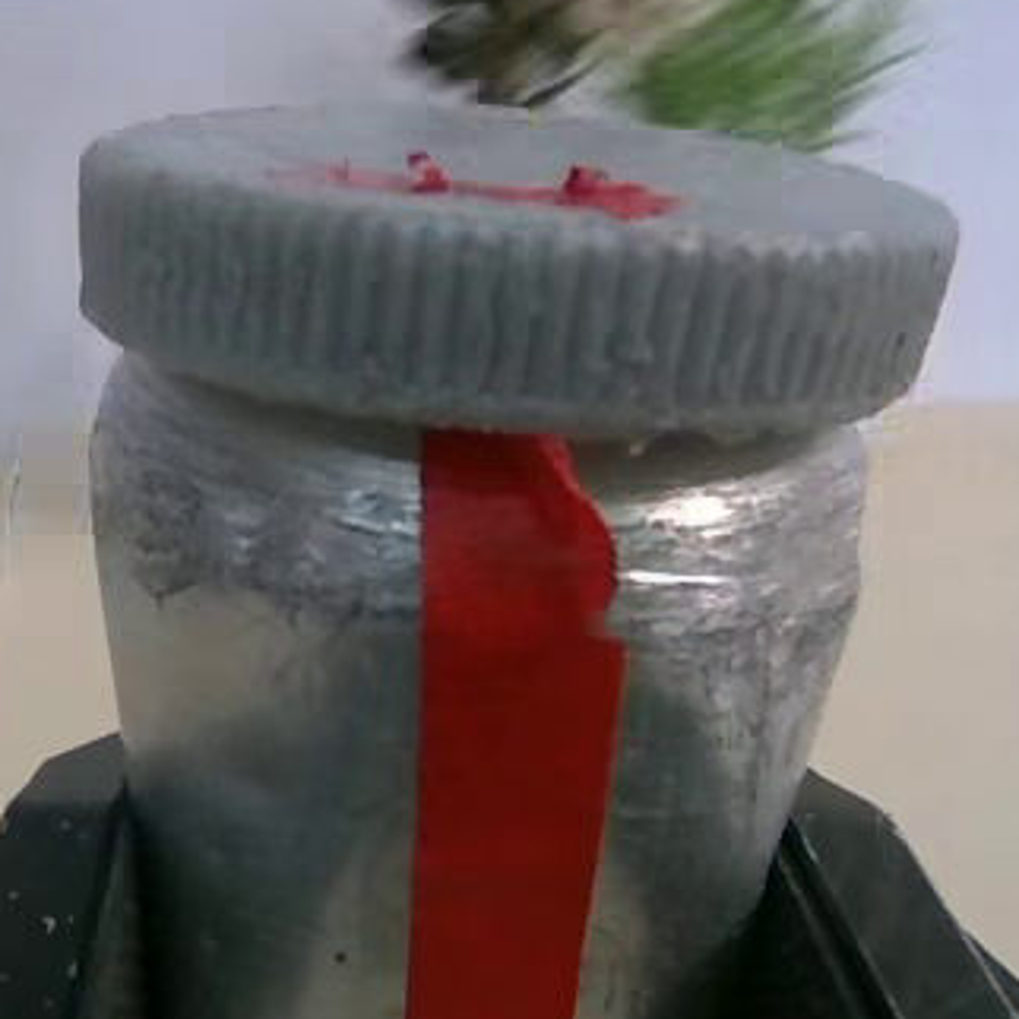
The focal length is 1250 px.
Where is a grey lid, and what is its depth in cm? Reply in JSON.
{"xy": [773, 305], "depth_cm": 5.7}
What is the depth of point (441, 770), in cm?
6.2
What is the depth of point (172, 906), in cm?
7.5
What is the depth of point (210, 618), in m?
0.07
